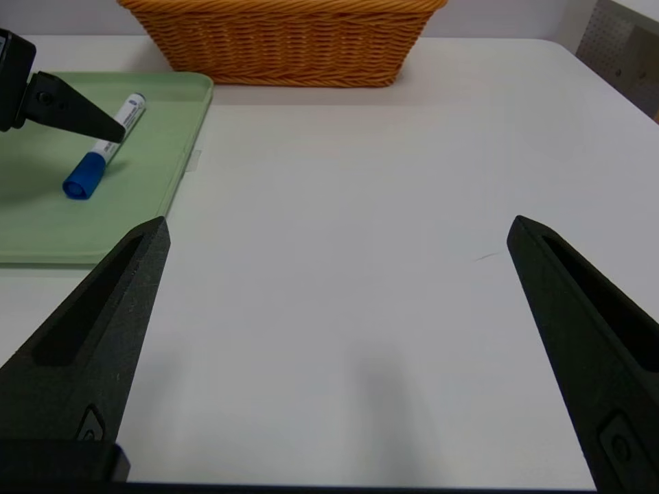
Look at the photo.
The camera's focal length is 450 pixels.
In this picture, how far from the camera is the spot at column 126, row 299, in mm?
87 millimetres

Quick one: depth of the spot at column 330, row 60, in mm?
426 millimetres

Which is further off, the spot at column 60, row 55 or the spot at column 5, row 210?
the spot at column 60, row 55

